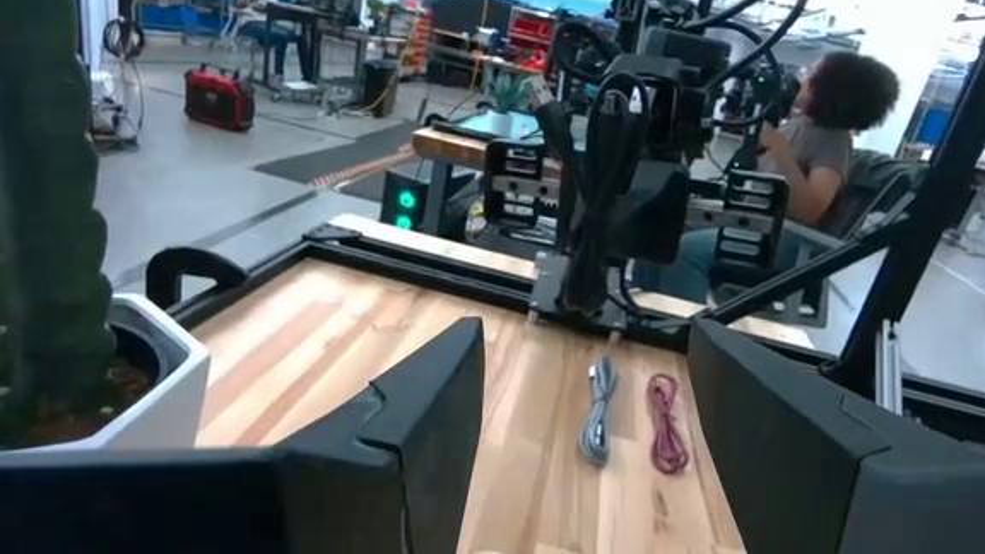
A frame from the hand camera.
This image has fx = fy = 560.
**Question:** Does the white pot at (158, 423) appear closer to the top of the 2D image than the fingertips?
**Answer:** No.

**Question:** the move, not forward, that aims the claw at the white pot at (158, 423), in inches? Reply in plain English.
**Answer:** Just 7.8 in to the left and 4.4 in down.

